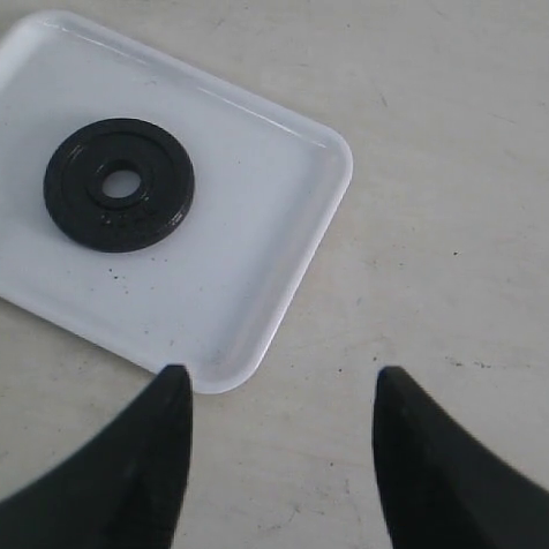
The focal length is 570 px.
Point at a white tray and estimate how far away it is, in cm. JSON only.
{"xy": [200, 300], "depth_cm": 34.5}
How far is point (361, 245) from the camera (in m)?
0.366
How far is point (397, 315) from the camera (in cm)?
35.0
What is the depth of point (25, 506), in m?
0.068
